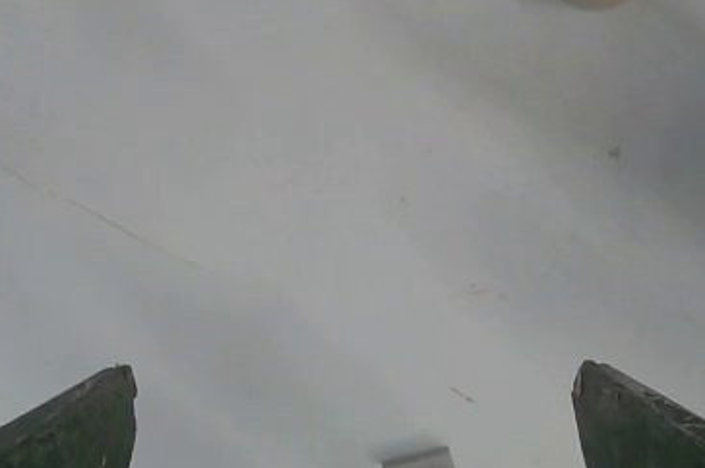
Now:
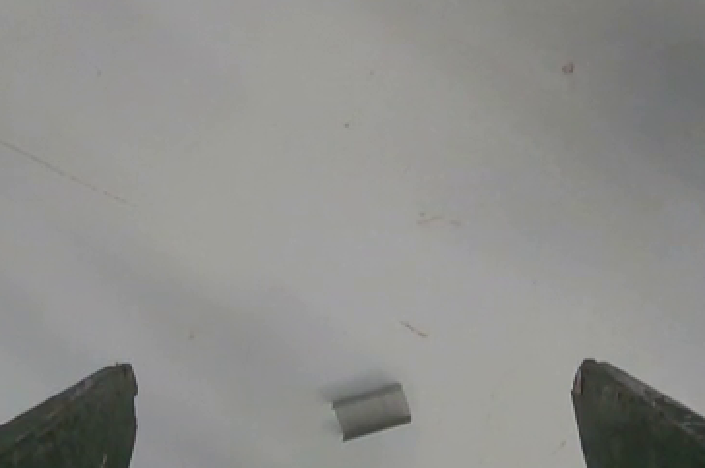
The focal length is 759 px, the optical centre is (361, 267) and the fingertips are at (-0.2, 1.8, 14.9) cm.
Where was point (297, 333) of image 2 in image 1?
[349, 395]
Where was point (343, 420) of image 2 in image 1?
out of view
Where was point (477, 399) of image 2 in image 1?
[521, 465]
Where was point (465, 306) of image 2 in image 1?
[511, 375]
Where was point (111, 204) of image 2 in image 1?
[176, 265]
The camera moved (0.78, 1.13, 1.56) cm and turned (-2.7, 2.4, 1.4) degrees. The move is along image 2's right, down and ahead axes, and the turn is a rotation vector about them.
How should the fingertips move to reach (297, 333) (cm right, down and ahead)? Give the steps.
In image 1: (349, 395)
Lens distortion: small
Corrected for the turn = (349, 395) rotated by (2.7, -2.4, -1.4) degrees = (320, 359)
Parallax in y = 359 − 333 = 26 px
Pixels from centre = 359 − 267 = 92 px
Depth = (focal length × move down − pixels from centre × move ahead) ÷ parallax = (759 × 1.13 − 92 × 1.56) ÷ 26 = (857.67 − 143.52) ÷ 26 = 714.15 ÷ 26 = 27.5 cm
Right of the camera = (x − centre x) × depth ÷ focal length = (297 − 361) × 27.5 ÷ 759 = -2.3 cm
Down from the camera = (y − centre y) × depth ÷ focal length = (333 − 267) × 27.5 ÷ 759 = 2.4 cm
Offset = (right, down, depth) − fingertips = (-2.3, 2.4, 27.5) − (-0.2, 1.8, 14.9) = (-2.1, 0.6, 12.6) cm
Between the fingers? no
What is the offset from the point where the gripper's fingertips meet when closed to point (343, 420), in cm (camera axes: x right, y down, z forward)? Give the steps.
In image 1: out of view, so can't triangulate
Depth by eye ≈ 27.3 cm
Right of the camera = (x − centre x) × depth ÷ focal length = (343 − 361) × 27.3 ÷ 759 = -0.6 cm
Down from the camera = (y − centre y) × depth ÷ focal length = (420 − 267) × 27.3 ÷ 759 = 5.5 cm
Offset = (right, down, depth) − fingertips = (-0.6, 5.5, 27.3) − (-0.2, 1.8, 14.9) = (-0.4, 3.7, 12.4) cm
Between the fingers? no
